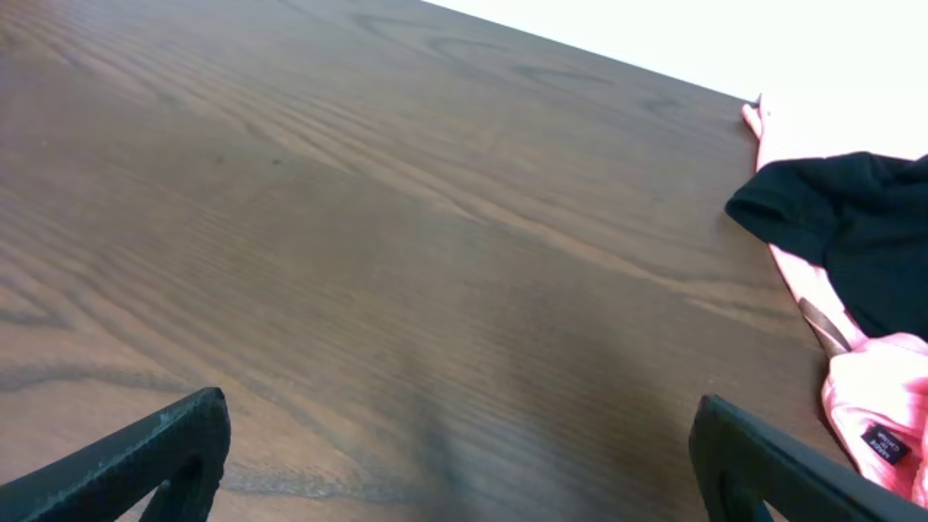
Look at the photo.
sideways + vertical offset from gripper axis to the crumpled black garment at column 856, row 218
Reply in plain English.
The sideways and vertical offset from the gripper's axis to the crumpled black garment at column 856, row 218 is 28.2 cm right and 4.1 cm down.
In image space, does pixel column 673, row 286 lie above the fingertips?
Yes.
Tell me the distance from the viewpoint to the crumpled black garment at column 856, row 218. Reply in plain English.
Relative to the camera, the crumpled black garment at column 856, row 218 sits at a depth of 33.4 cm.
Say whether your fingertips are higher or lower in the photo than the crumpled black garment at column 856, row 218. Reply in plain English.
In the photo, the fingertips appear lower than the crumpled black garment at column 856, row 218.
